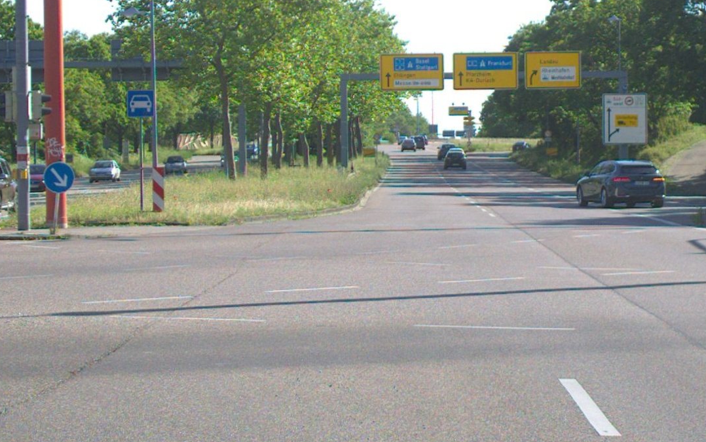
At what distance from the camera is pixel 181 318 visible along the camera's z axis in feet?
69.7

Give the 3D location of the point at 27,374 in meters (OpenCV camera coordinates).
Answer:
(-2.32, 1.08, 16.05)

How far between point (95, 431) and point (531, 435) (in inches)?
96.9

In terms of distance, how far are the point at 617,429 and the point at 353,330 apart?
7043 mm

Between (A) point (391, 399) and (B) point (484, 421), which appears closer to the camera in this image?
(B) point (484, 421)

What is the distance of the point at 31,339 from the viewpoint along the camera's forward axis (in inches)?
741

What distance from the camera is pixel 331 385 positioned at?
15177 mm

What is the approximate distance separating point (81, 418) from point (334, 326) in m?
7.15

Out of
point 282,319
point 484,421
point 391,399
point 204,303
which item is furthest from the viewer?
point 204,303

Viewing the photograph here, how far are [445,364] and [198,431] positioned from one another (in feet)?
14.0

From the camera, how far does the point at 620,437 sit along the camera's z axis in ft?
41.4

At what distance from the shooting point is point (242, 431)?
12.8 m

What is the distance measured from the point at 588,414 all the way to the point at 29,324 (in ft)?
26.7

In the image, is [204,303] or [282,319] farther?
[204,303]

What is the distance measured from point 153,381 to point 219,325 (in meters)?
4.88

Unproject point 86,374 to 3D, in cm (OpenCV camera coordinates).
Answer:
(-191, 109, 1611)

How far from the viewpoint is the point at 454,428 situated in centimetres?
1298

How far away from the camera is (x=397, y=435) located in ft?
41.3

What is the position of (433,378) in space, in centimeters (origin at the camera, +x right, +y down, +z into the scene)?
(56, 109, 1568)

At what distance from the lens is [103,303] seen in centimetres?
2324

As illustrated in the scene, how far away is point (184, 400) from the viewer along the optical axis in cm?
1424

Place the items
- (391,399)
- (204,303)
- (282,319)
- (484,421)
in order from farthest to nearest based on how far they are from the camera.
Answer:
(204,303)
(282,319)
(391,399)
(484,421)
